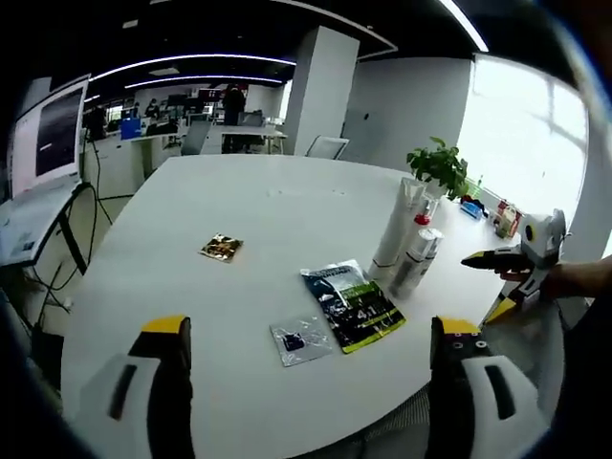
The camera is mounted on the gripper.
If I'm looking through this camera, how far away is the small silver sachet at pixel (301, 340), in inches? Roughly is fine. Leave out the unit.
9

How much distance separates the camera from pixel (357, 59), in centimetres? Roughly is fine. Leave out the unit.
297

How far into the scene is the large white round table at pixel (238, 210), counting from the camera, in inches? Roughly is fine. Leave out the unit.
19

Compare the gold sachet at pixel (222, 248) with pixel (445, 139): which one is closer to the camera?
gold sachet at pixel (222, 248)

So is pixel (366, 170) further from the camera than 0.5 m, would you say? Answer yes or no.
yes

